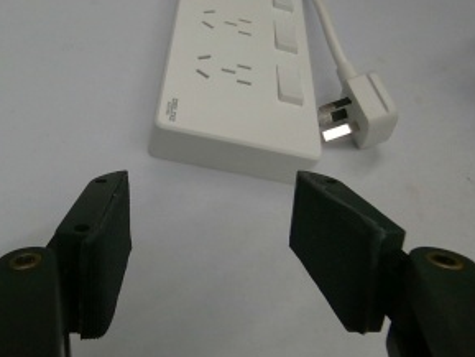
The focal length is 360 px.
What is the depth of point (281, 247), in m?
0.175
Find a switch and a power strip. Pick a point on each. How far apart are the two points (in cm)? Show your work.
Switch: at (290, 91), depth ~ 19.2 cm
Power strip: at (237, 117), depth ~ 18.0 cm
Offset across the image ~ 3.5 cm
Depth offset = 19.2 - 18.0 = 1.2 cm
Distance = sqrt(offset across the image**2 + depth offset**2) = sqrt(3.5**2 + 1.2**2) = 3.7 cm
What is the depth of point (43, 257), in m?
0.072
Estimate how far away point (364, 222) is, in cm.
7.8
